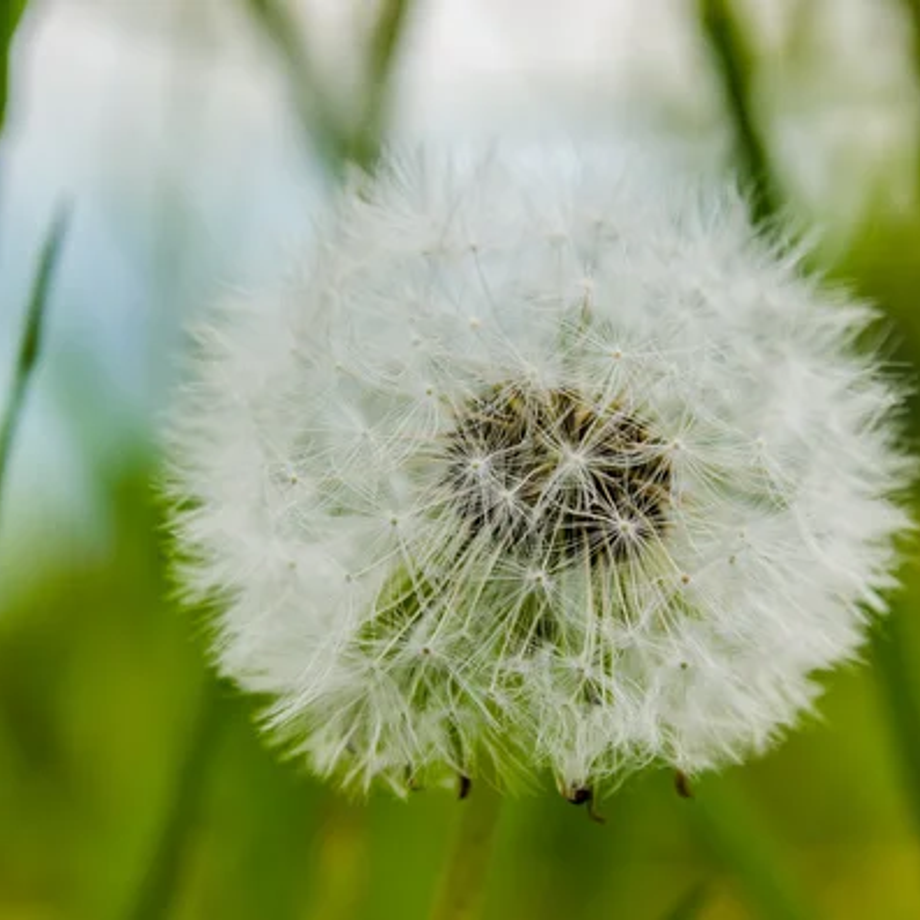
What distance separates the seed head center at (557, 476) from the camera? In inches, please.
5.4 in.
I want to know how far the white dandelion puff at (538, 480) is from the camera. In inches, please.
5.5 in.
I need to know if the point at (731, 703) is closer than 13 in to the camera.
Yes.
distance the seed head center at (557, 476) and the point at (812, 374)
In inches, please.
0.8 in.
